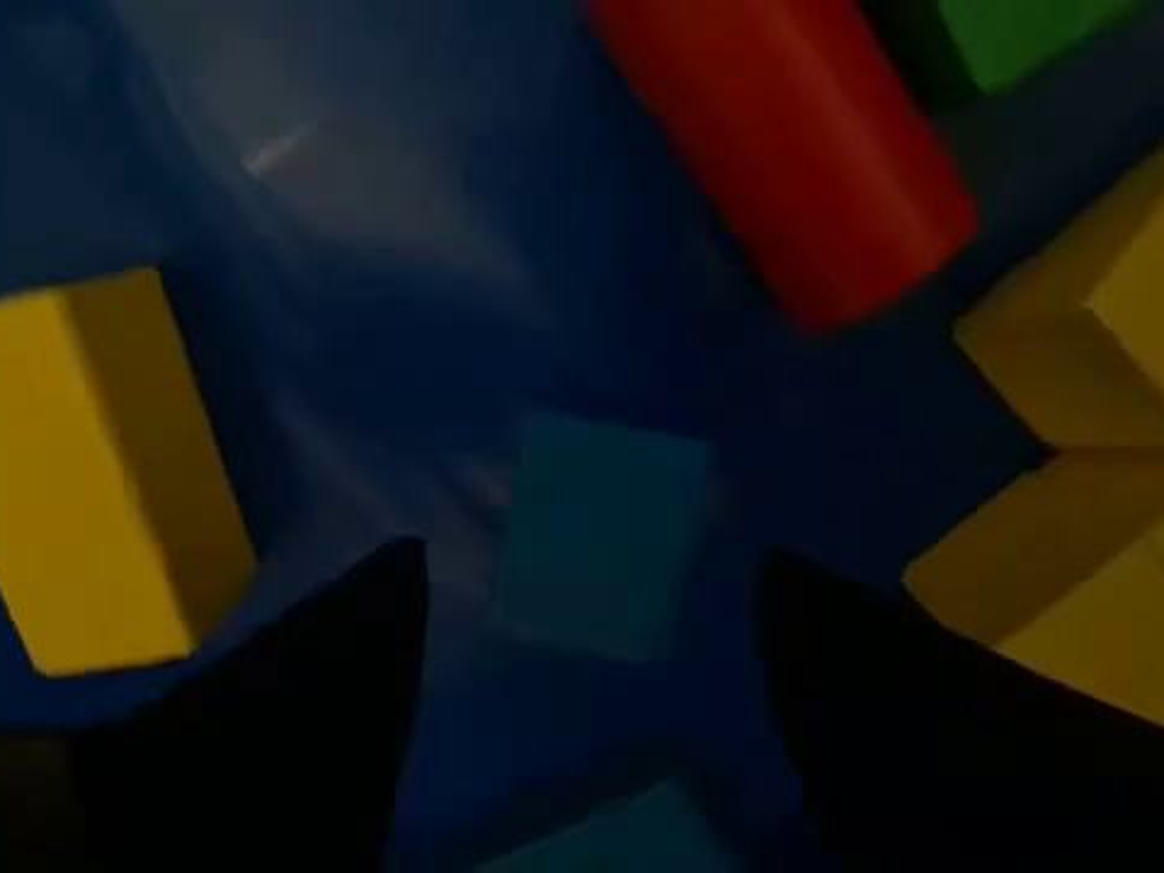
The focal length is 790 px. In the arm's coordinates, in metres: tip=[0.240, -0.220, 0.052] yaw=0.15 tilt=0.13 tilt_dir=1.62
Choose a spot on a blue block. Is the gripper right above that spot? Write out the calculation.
Blue block: pixel (597, 532)
Going straight down, the gripper lands at: (580, 505)
Error right in the picture ≈ 0.003 m
Error up in the picture ≈ -0.006 m
Picture right, in the arm's axes = (cos(yaw), sin(yaw)) = (cos(0.15), sin(0.15)) = (0.989, 0.149)
Picture up, in the arm's axes = (-sin(yaw), cos(yaw)) = (-0.149, 0.989)
Move = error right * picture right + error up * picture up = 0.003 * (0.989, 0.149) + (-0.006) * (-0.149, 0.989) = (0.004, -0.005) m
Goal = tip + move = (0.240, -0.220) + (0.004, -0.005) = (0.244, -0.225) m
Length of the move = sqrt(0.004^2 + (-0.005)^2) = 0.006 m
Lined up (within 0.02 m)? 0.006 < 0.02, so yes
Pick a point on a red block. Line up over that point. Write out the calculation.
Red block: pixel (791, 146)
Going straight down, the gripper lands at: (580, 505)
Error right in the picture ≈ 0.027 m
Error up in the picture ≈ 0.058 m
Picture right, in the arm's axes = (cos(yaw), sin(yaw)) = (cos(0.15), sin(0.15)) = (0.989, 0.149)
Picture up, in the arm's axes = (-sin(yaw), cos(yaw)) = (-0.149, 0.989)
Move = error right * picture right + error up * picture up = 0.027 * (0.989, 0.149) + 0.058 * (-0.149, 0.989) = (0.018, 0.061) m
Goal = tip + move = (0.240, -0.220) + (0.018, 0.061) = (0.258, -0.159) m
Length of the move = sqrt(0.018^2 + 0.061^2) = 0.064 m
Lined up already (within 0.02 m)? 0.064 >= 0.02, so no
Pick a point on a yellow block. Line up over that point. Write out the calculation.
Yellow block: pixel (76, 461)
Going straight down, the gripper lands at: (580, 505)
Error right in the picture ≈ -0.080 m
Error up in the picture ≈ 0.011 m
Picture right, in the arm's axes = (cos(yaw), sin(yaw)) = (cos(0.15), sin(0.15)) = (0.989, 0.149)
Picture up, in the arm's axes = (-sin(yaw), cos(yaw)) = (-0.149, 0.989)
Move = error right * picture right + error up * picture up = -0.080 * (0.989, 0.149) + 0.011 * (-0.149, 0.989) = (-0.081, -0.001) m
Goal = tip + move = (0.240, -0.220) + (-0.081, -0.001) = (0.159, -0.221) m
Length of the move = sqrt((-0.081)^2 + (-0.001)^2) = 0.081 m
Lined up already (within 0.02 m)? 0.081 >= 0.02, so no
